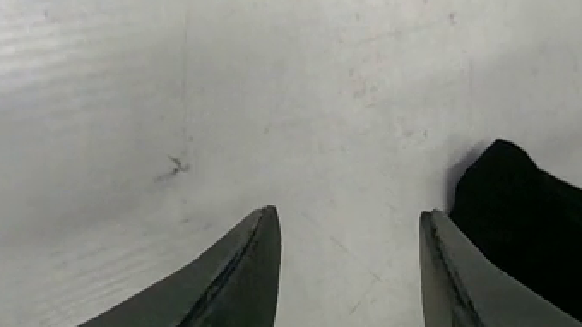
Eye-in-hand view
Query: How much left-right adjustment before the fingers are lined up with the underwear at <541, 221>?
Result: Looks like 8.0 cm right.
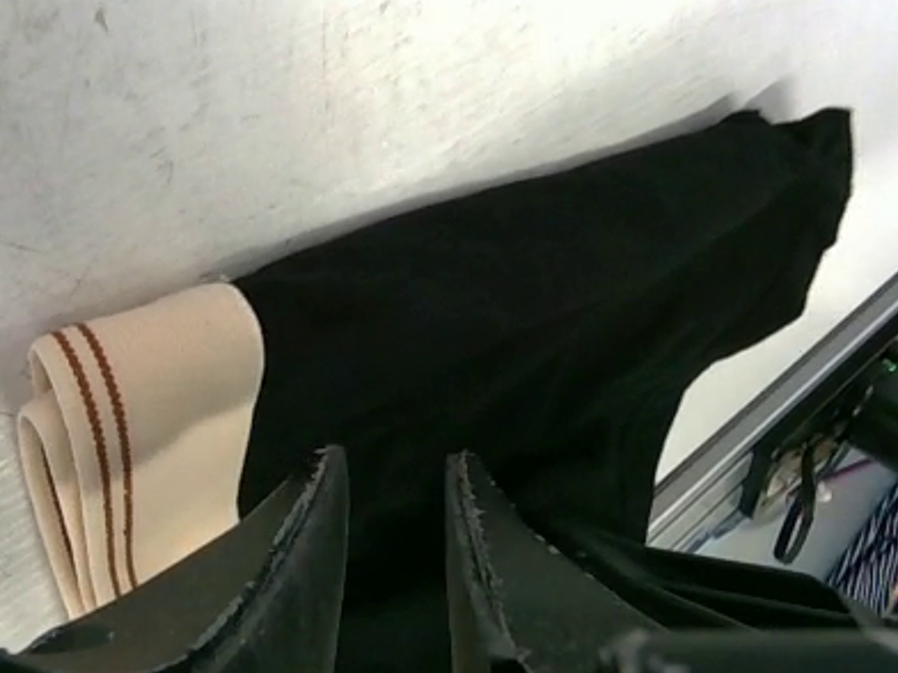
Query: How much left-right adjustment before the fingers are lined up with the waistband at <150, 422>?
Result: Looks like 4.4 cm left.
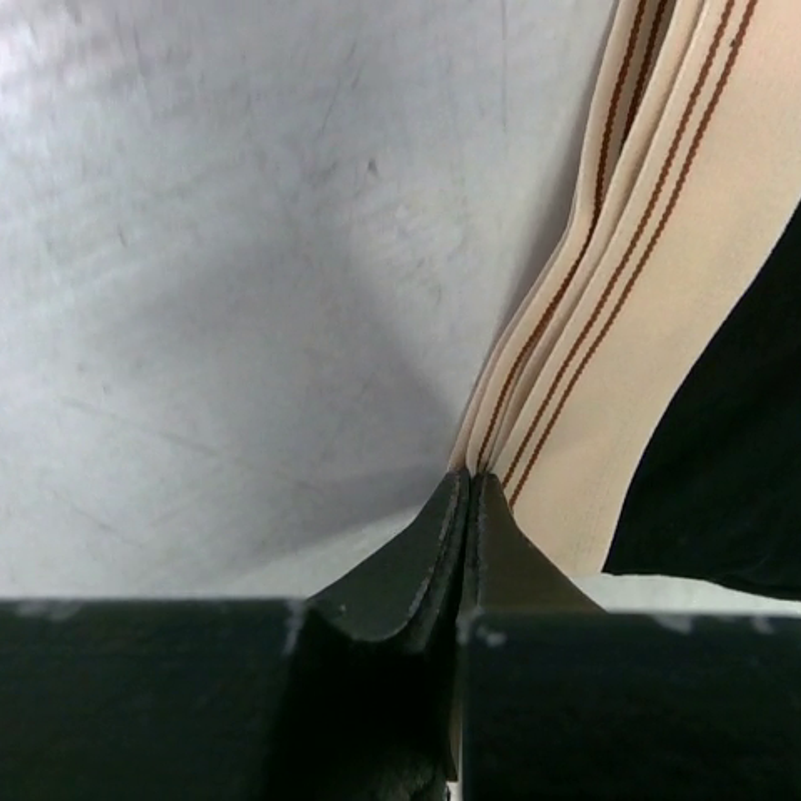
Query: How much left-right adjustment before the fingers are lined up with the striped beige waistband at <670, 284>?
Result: Looks like 4.1 cm right.
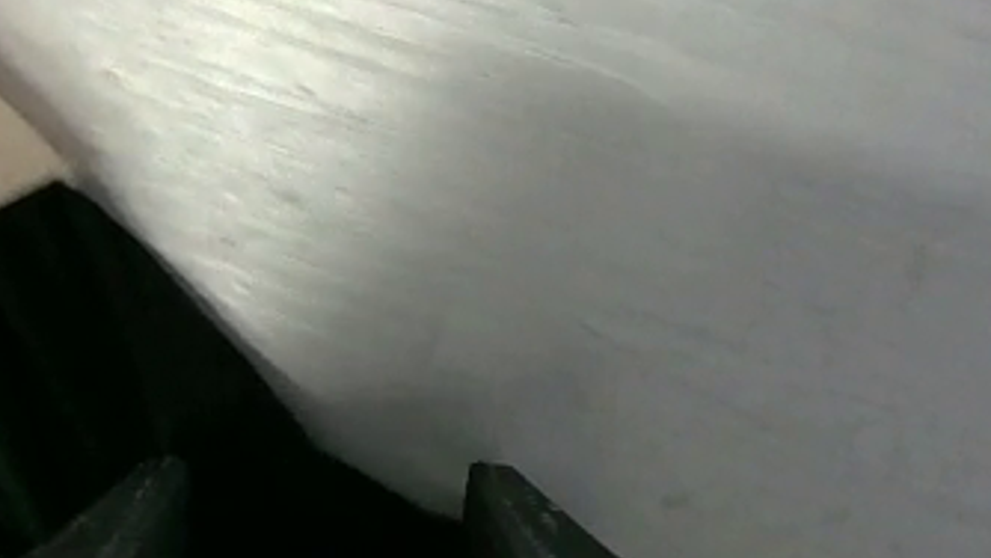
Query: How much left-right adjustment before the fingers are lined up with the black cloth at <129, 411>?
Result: Looks like 2.3 cm left.
